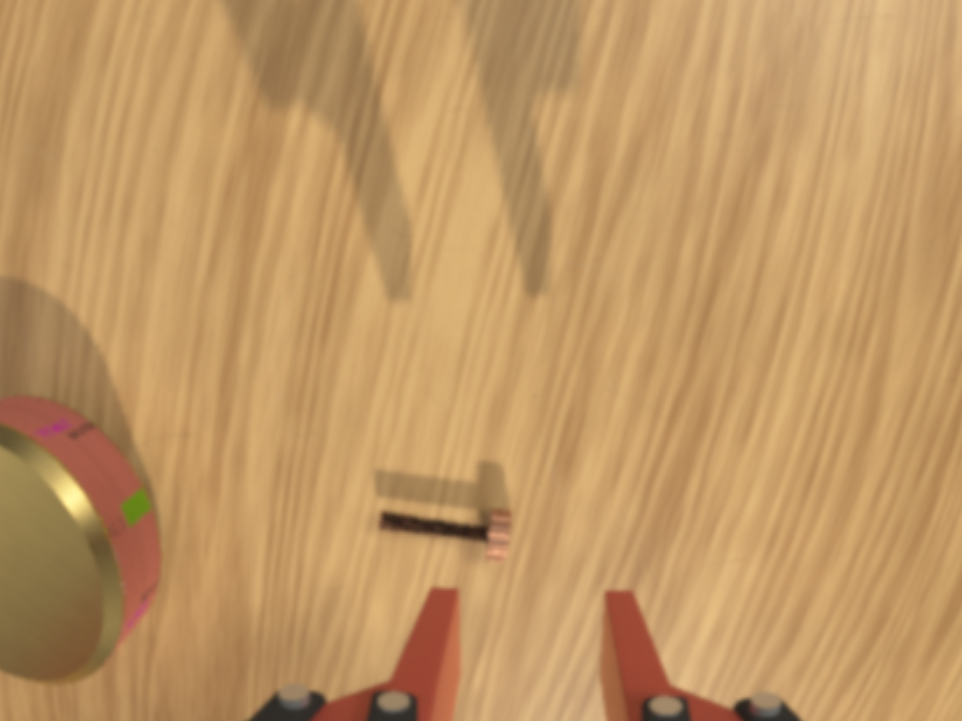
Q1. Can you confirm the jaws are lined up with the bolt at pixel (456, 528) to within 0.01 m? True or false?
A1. False

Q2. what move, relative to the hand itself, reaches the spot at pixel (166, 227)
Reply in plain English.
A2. The move is 0.100 m left, 0.085 m up and 0.054 m forward.

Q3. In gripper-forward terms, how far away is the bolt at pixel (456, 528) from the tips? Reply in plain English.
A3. Around 0.052 m to go.

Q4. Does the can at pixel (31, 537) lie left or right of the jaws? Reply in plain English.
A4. Confirmed: left.

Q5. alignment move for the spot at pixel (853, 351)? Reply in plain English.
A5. 0.090 m right and 0.050 m up to line up with the spot at pixel (853, 351).

